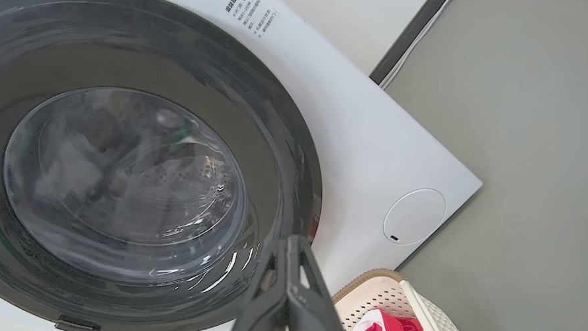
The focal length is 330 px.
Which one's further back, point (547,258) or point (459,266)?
point (459,266)
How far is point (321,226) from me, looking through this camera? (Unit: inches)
approximately 19.5 inches
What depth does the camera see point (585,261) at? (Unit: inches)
approximately 15.3 inches
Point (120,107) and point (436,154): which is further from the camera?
point (436,154)
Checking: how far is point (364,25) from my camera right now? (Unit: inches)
approximately 38.4 inches
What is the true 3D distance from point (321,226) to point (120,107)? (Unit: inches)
approximately 12.3 inches
